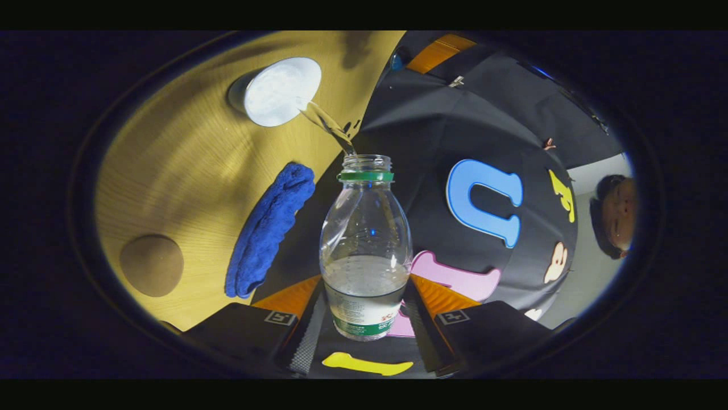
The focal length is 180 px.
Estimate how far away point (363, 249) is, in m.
0.101
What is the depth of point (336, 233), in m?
0.105
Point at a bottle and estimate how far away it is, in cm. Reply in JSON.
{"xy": [365, 251], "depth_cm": 10.1}
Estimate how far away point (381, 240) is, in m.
0.101
